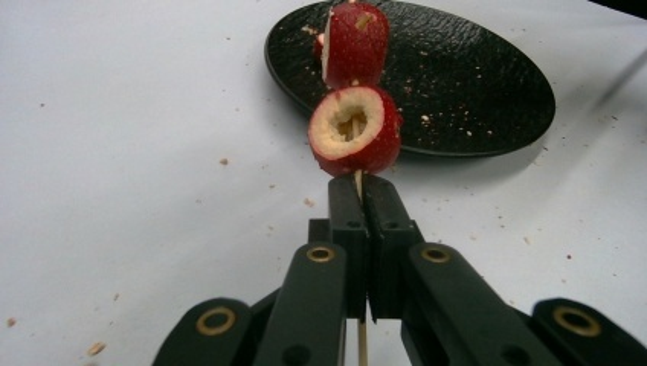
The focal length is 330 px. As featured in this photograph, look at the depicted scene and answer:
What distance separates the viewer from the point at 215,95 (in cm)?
22.6

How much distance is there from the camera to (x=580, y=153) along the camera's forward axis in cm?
22.7

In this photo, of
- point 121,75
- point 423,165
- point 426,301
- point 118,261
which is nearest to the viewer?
point 426,301

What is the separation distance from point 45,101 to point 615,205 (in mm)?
354

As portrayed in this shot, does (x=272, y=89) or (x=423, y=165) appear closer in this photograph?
(x=423, y=165)

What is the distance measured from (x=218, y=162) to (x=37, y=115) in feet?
0.379

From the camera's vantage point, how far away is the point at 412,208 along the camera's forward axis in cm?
17.9

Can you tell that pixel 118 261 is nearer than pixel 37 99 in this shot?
Yes

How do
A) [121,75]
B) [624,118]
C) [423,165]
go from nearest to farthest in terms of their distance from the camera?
[423,165]
[121,75]
[624,118]

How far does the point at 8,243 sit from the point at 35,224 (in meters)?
0.011

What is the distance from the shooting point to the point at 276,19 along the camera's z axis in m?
0.311

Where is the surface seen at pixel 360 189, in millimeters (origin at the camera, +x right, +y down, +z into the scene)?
(11, 2, 95)

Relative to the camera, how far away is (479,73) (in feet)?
0.857

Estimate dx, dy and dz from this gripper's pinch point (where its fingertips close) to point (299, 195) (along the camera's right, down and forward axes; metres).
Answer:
(-0.022, -0.001, 0.063)

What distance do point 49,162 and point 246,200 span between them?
0.107 metres

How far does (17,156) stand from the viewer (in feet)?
0.570

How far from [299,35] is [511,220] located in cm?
19.7

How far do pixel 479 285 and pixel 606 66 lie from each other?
38.2 centimetres

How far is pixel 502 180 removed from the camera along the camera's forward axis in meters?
0.201

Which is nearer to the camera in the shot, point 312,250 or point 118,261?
point 312,250

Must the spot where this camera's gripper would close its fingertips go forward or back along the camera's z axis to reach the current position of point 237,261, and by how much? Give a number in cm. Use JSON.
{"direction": "forward", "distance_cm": 3.5}

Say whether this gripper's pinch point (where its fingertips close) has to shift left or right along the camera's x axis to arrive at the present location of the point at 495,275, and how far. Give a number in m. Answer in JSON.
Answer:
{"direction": "right", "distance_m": 0.072}

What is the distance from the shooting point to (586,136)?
0.790 feet

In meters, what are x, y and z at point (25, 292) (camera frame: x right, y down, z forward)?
(-0.118, 0.043, 0.130)

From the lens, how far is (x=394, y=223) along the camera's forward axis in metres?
0.078

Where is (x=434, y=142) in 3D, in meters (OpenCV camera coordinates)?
(0.063, -0.023, 0.189)

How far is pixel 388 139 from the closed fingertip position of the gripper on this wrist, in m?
0.032
